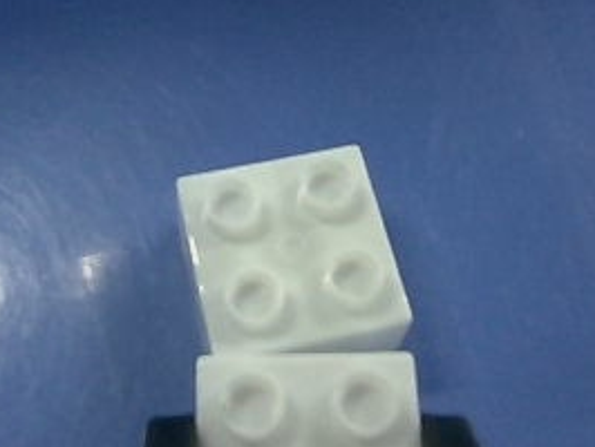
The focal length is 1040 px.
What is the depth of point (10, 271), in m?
0.186
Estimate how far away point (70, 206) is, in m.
0.192
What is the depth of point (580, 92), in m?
0.205
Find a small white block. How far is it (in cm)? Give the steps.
Location: (294, 262)
Opposite edges: (195, 279), (387, 243)
Span in the image = sqrt((387 - 195)**2 + (279 - 243)**2) = 195 px
Physical span ~ 3.1 cm
Distance from the camera = focal length * physical span / span in the image = 1040 * 3.1 / 195 = 16.5 cm
